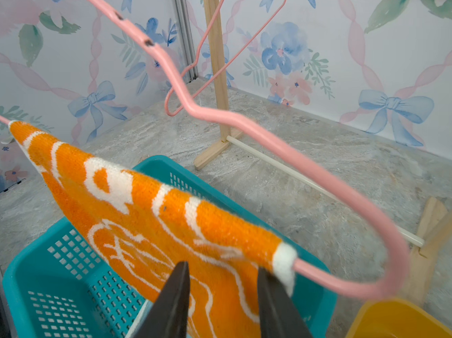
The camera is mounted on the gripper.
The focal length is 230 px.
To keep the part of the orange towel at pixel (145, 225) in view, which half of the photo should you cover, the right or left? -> right
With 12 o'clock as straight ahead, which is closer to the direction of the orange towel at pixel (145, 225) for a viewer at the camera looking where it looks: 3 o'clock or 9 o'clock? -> 9 o'clock
